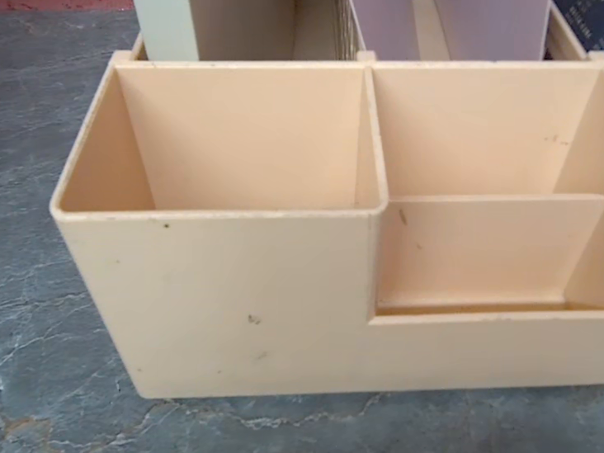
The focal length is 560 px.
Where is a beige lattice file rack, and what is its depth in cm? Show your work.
Location: (549, 342)
Edges: (568, 63), (568, 384)
Apparent size = 384 - 63 = 321 px
Actual size ≈ 10.6 cm
Depth = focal length · actual size / apparent size = 560 · 10.6 / 321 = 18.5 cm
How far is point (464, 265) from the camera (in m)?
0.20
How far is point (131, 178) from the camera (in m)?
0.18
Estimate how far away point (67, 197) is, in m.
0.14
